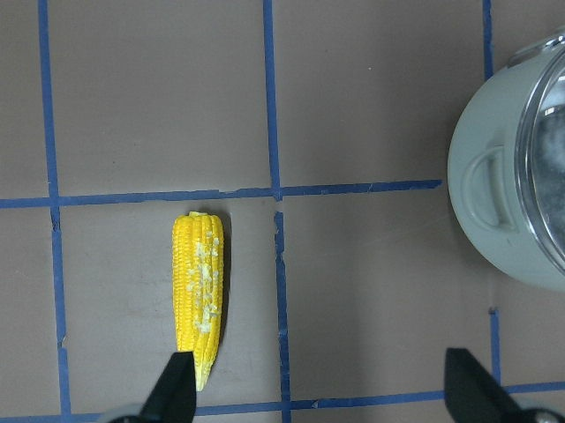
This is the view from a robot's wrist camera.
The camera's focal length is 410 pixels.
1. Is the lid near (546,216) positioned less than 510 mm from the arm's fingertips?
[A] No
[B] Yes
B
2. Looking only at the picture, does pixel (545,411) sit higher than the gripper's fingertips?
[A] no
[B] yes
A
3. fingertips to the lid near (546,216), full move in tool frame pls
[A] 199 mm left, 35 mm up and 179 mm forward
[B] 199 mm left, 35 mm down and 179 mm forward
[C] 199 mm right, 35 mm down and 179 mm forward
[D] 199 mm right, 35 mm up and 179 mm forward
D
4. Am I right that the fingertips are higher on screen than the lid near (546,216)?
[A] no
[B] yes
A
